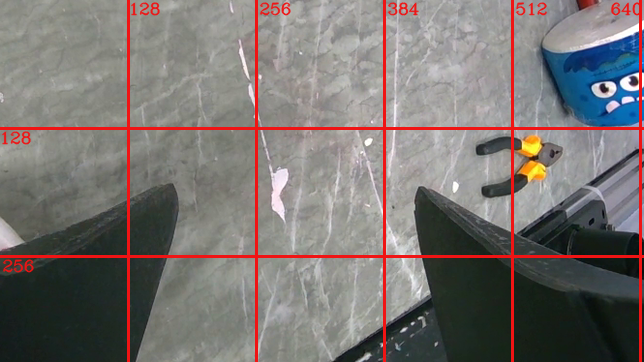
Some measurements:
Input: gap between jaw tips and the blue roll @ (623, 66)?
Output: 41.0 cm.
